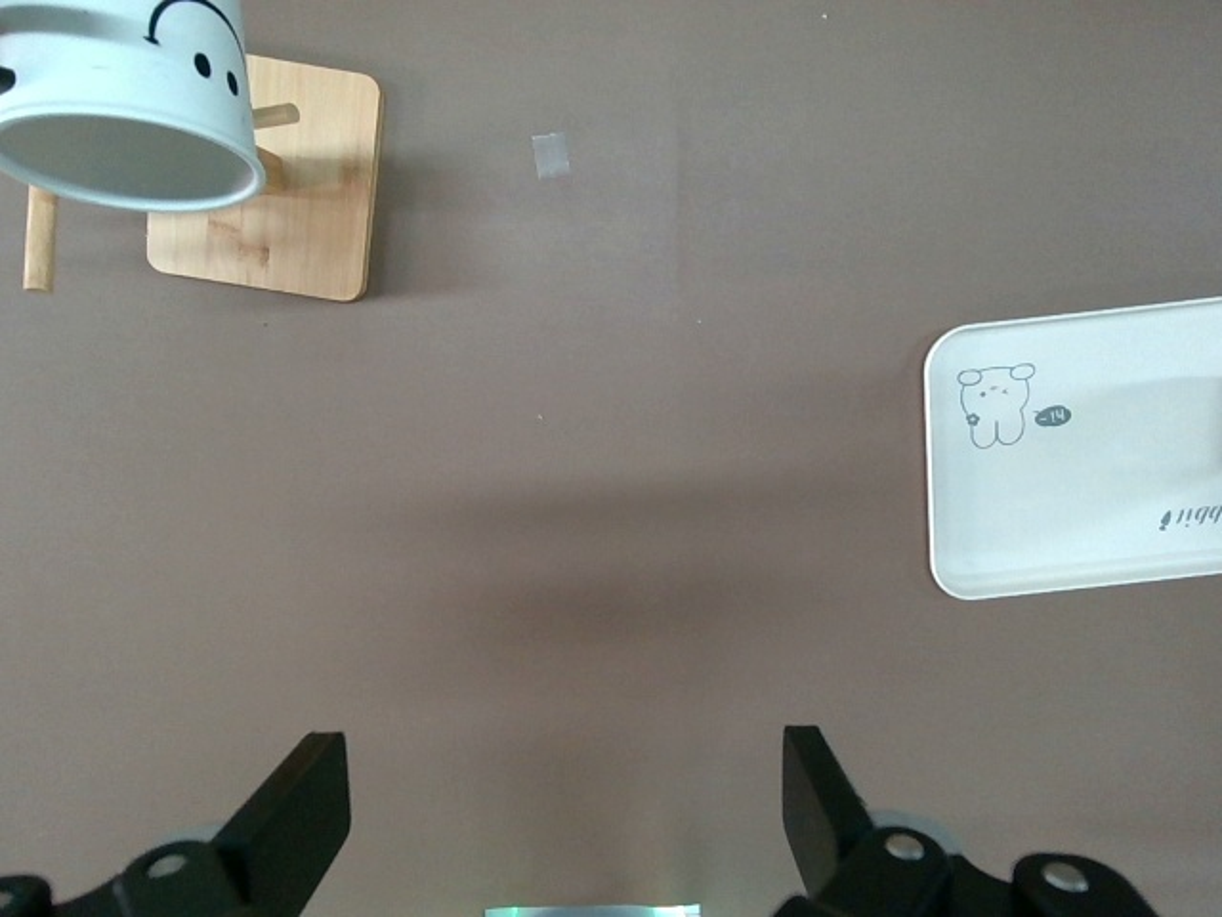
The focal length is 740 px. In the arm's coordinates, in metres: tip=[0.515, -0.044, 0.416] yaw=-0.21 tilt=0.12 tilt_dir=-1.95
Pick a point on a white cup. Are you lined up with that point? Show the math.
White cup: at (125, 104)
Where the gripper would land: (614, 433)
Gap right in the picture ≈ -0.162 m
Gap up in the picture ≈ 0.170 m
Picture right, in the arm's axes = (cos(yaw), sin(yaw)) = (cos(-0.21), sin(-0.21)) = (0.978, -0.208)
Picture up, in the arm's axes = (-sin(yaw), cos(yaw)) = (0.208, 0.978)
Move = gap right · picture right + gap up · picture up = -0.162 · (0.978, -0.208) + 0.170 · (0.208, 0.978) = (-0.123, 0.200) m
New position = tip + move = (0.515, -0.044) + (-0.123, 0.200) = (0.392, 0.156) m
Length of the move = √((-0.123)² + 0.200²) = 0.235 m
Lined up (within 0.02 m)? 0.235 ≥ 0.02, so no
